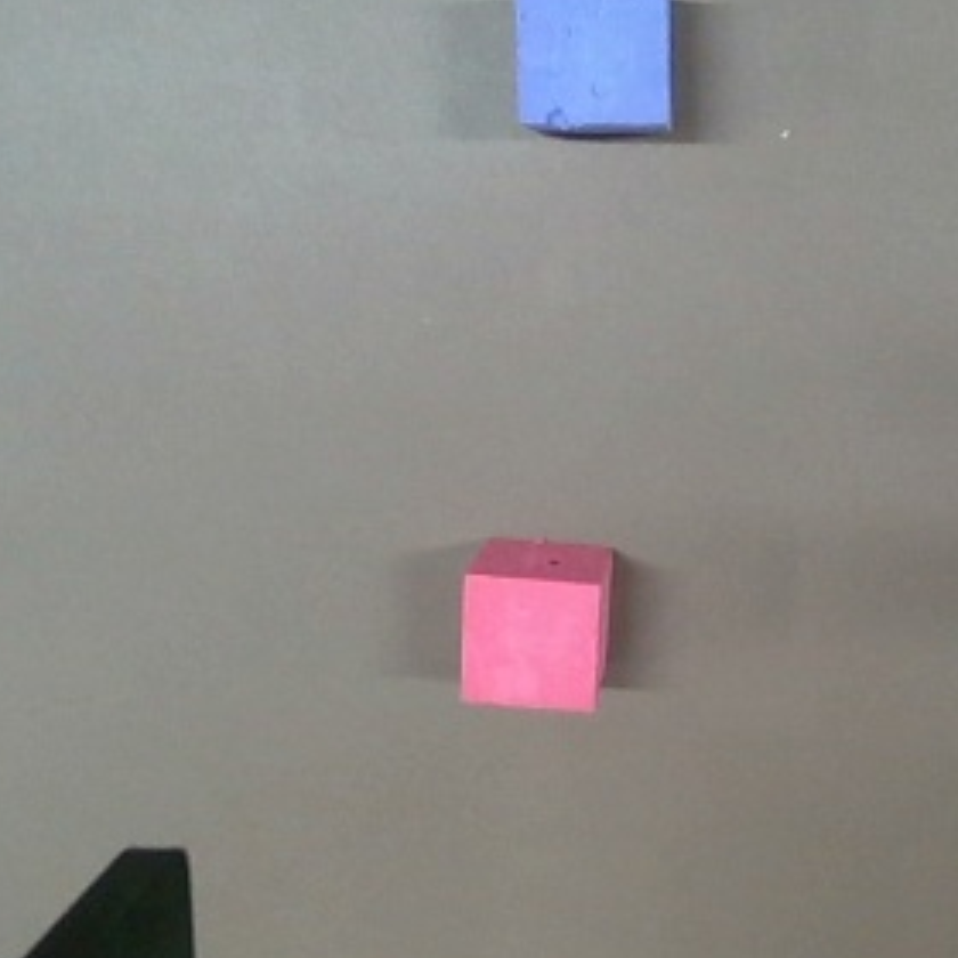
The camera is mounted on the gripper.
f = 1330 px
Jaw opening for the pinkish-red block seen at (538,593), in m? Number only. 0.063
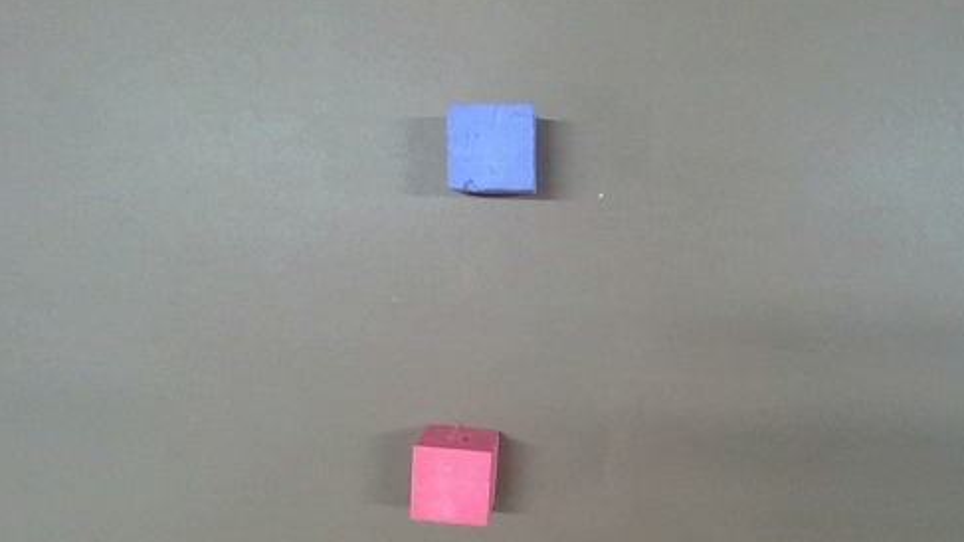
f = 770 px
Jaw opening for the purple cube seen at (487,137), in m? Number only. 0.061
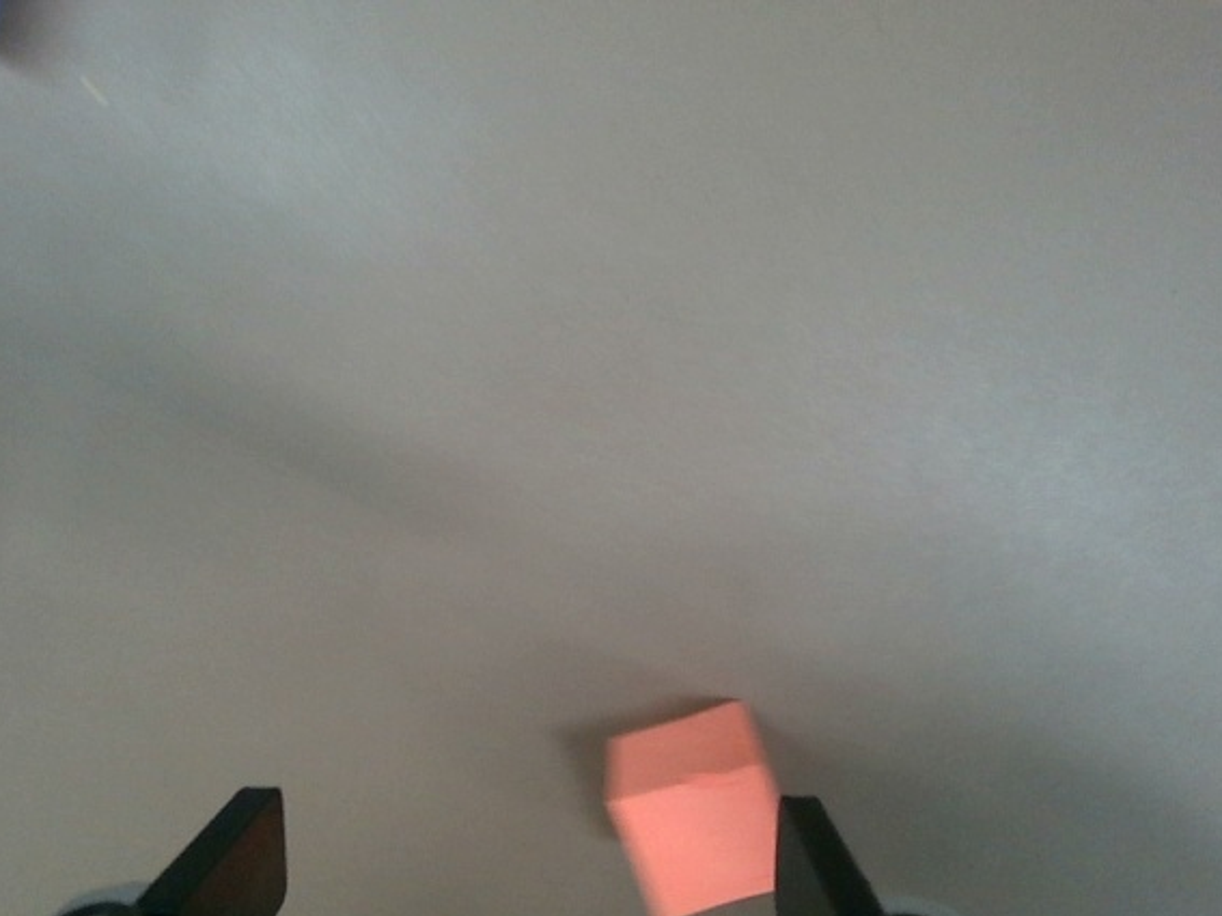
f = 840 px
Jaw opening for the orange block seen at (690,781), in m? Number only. 0.065
